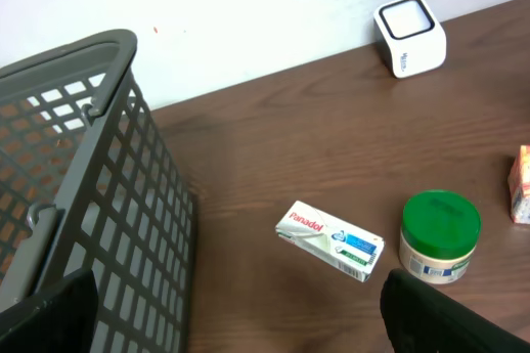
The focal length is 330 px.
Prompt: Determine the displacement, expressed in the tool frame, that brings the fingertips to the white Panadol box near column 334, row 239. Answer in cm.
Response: right 11.0 centimeters, then down 17.3 centimeters, then forward 24.1 centimeters

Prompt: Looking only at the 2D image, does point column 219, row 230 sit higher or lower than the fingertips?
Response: higher

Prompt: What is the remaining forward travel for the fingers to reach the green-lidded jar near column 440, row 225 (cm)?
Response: 18.2 centimeters

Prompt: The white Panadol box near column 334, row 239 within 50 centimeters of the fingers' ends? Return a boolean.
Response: true

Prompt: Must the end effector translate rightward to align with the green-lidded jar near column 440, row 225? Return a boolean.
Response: true

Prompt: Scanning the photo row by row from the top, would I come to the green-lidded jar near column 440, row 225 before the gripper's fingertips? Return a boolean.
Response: true

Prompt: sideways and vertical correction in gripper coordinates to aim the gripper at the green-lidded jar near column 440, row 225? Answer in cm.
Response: right 18.7 centimeters, then down 11.0 centimeters

